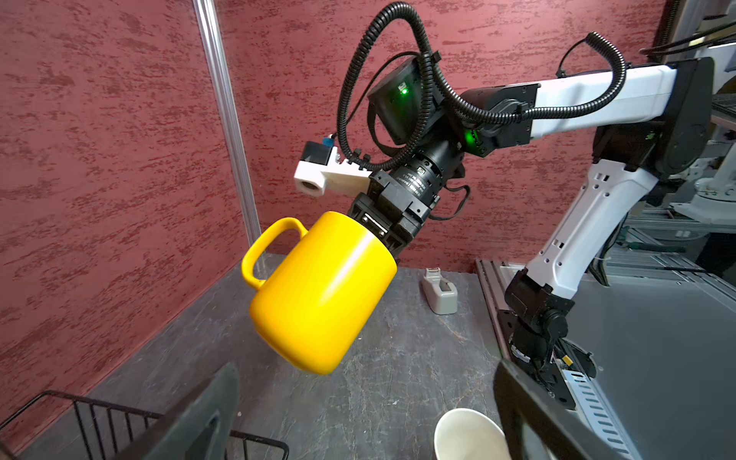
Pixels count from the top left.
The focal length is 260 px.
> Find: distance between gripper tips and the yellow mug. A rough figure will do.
0.08 m
